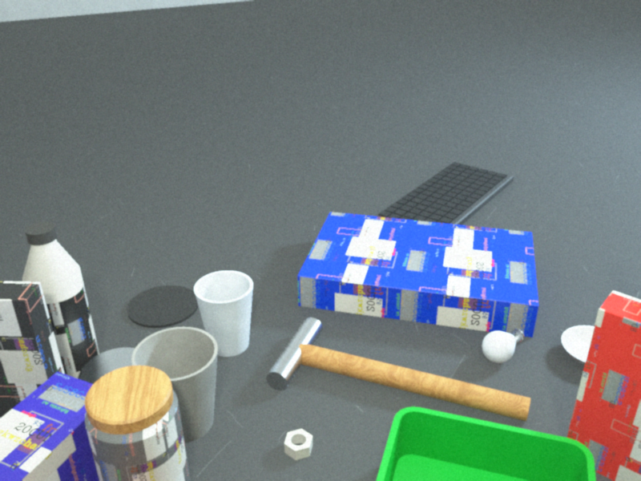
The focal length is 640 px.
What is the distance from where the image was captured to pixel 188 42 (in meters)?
2.33

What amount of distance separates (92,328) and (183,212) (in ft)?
1.36

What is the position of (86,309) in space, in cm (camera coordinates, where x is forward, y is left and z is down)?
(72.9, 26.6, 7.9)

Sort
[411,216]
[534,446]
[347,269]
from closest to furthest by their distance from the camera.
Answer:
[534,446] → [347,269] → [411,216]

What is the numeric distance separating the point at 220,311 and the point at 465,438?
30.4cm

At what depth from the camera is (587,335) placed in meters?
0.80

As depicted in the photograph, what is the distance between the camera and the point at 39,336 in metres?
0.64

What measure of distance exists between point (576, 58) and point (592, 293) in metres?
1.43

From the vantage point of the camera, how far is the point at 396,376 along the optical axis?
718mm

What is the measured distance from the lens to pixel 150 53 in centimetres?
218.8

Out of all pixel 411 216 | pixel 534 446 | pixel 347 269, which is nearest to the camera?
pixel 534 446

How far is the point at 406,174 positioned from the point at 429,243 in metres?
0.37

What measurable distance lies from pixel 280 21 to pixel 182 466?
2.38 m

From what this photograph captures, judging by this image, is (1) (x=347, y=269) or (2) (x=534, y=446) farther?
(1) (x=347, y=269)

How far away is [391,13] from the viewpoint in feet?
9.23

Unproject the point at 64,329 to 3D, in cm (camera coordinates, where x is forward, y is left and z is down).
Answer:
(70.9, 28.3, 9.9)

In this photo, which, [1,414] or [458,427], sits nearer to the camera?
[458,427]

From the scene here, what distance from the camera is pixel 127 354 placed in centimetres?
73.5

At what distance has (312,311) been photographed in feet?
2.84

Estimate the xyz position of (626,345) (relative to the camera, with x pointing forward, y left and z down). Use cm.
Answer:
(55.4, -26.4, 9.0)

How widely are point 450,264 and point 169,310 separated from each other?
38.6 cm

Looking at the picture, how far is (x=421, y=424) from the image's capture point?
24.48 inches

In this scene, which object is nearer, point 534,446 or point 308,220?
point 534,446
